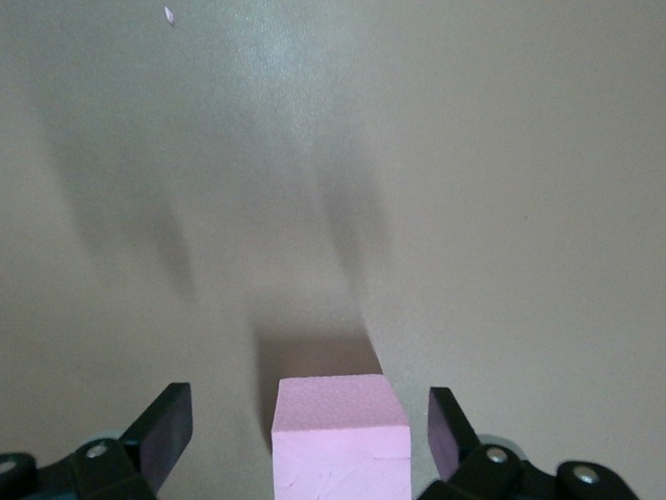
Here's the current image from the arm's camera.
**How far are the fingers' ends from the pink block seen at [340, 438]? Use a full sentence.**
The gap from the gripper tips to the pink block seen at [340, 438] is around 2.2 cm.

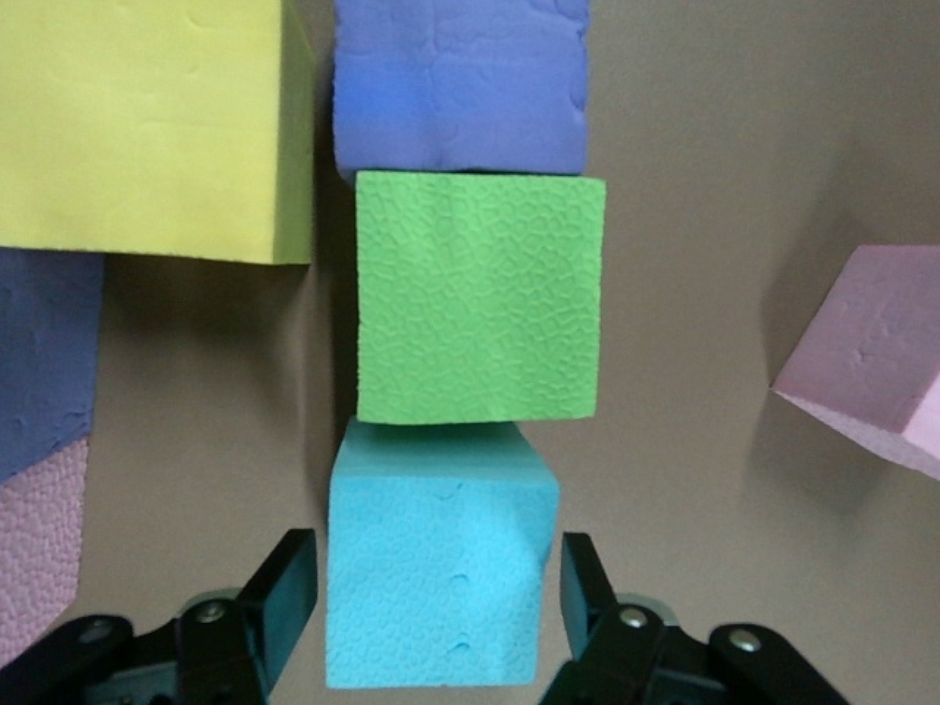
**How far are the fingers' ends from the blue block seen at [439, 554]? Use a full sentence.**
The gap from the gripper tips to the blue block seen at [439, 554] is around 3.4 cm.

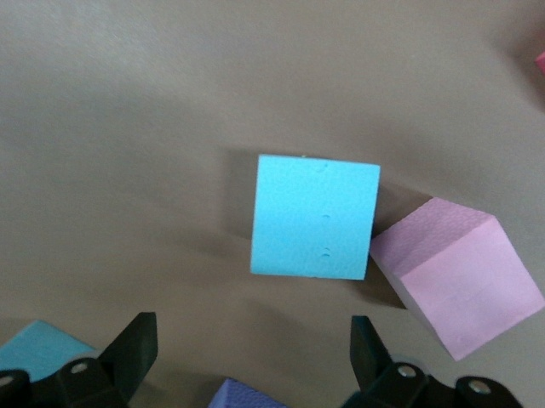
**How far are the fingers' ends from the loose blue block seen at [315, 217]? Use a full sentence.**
The gap from the gripper tips to the loose blue block seen at [315, 217] is around 6.5 cm.

